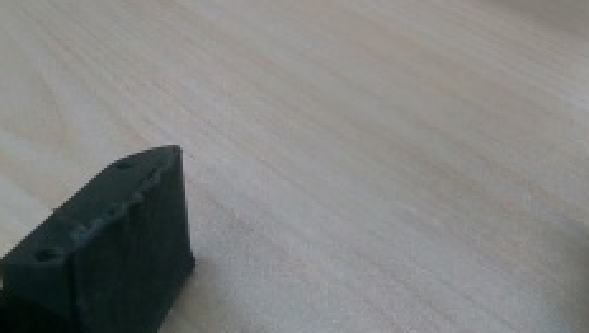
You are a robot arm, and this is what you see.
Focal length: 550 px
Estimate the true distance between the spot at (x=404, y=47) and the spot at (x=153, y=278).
9 cm
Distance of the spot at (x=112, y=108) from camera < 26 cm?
yep
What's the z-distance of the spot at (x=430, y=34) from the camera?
14 cm
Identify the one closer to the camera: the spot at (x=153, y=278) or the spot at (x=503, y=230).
the spot at (x=153, y=278)
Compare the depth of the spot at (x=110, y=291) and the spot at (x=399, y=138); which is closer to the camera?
the spot at (x=110, y=291)
